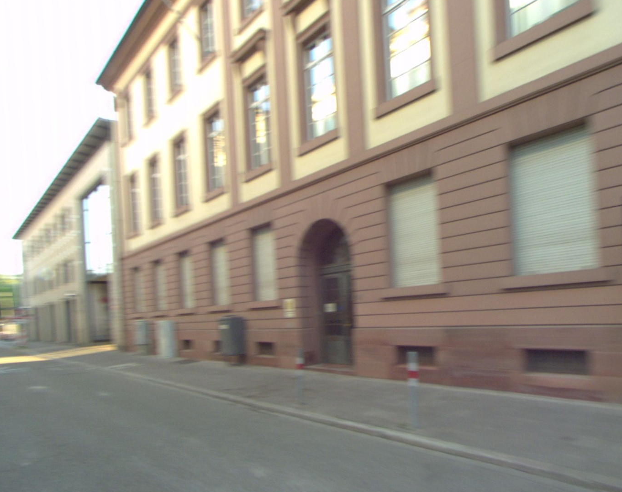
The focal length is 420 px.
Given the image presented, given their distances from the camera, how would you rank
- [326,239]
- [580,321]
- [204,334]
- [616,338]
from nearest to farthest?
[616,338] → [580,321] → [326,239] → [204,334]

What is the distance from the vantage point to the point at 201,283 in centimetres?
1533

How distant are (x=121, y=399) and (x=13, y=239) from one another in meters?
52.2

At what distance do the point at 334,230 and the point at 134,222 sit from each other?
567 inches

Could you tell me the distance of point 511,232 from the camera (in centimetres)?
649

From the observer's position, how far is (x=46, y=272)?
128 ft

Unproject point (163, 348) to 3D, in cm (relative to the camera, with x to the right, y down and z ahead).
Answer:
(-561, 404, 1695)

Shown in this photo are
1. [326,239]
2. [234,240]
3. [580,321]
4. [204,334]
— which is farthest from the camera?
[204,334]

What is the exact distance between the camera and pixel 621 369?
4781 millimetres

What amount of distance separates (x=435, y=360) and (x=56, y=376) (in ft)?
46.2

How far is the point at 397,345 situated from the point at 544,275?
3.10 metres

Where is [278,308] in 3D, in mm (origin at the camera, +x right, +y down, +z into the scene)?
(-808, 1701, 11404)

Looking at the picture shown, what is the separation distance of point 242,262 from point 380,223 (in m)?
5.76

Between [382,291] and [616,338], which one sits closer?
[616,338]

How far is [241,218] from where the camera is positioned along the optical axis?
13171mm

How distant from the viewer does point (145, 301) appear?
19824 millimetres

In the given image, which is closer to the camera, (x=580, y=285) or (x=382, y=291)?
(x=580, y=285)

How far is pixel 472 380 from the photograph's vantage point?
6503mm

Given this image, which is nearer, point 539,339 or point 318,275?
point 539,339

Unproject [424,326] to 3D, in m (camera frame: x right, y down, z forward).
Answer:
(2.16, 1.51, 7.54)

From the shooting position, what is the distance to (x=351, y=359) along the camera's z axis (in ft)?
32.7

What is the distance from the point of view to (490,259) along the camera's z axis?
653 centimetres

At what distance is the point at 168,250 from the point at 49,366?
7.66m
